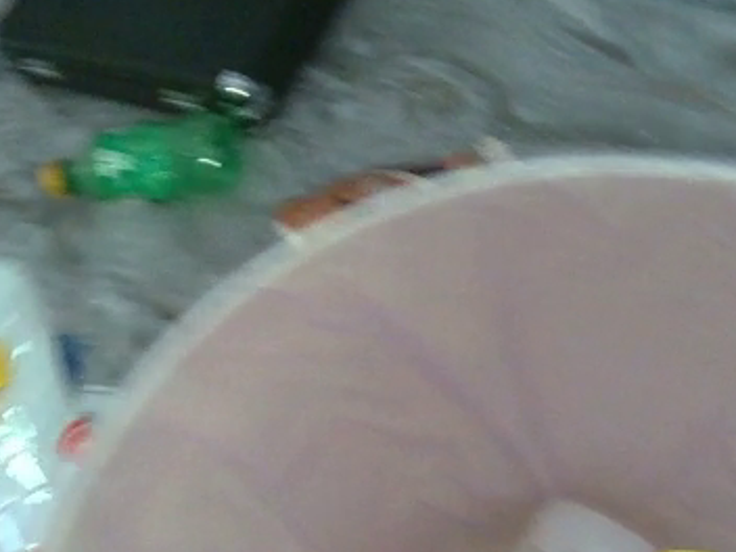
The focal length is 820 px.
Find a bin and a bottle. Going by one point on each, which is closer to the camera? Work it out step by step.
Bin: at (699, 350), depth ≈ 25.1 cm
Bottle: at (189, 155), depth ≈ 61.4 cm
Compare the depths: 25.1 < 61.4
Closer to the camera: bin
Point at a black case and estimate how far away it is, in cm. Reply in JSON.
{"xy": [174, 3], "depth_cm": 67.1}
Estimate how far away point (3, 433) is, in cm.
33.4
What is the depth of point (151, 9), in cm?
67.9
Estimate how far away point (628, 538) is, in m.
0.37
